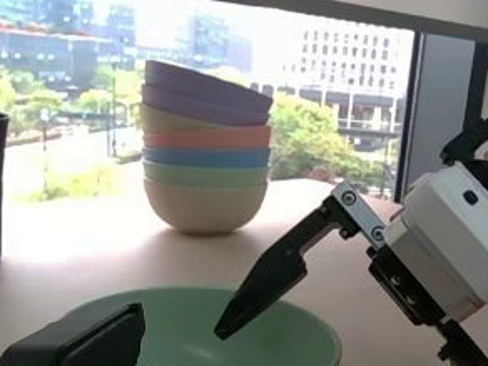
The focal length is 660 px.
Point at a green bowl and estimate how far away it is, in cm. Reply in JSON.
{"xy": [171, 174], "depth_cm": 64.0}
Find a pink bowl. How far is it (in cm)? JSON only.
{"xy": [253, 136], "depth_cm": 65.3}
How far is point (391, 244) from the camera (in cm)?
25.4
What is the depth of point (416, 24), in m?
1.113
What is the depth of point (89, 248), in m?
0.602
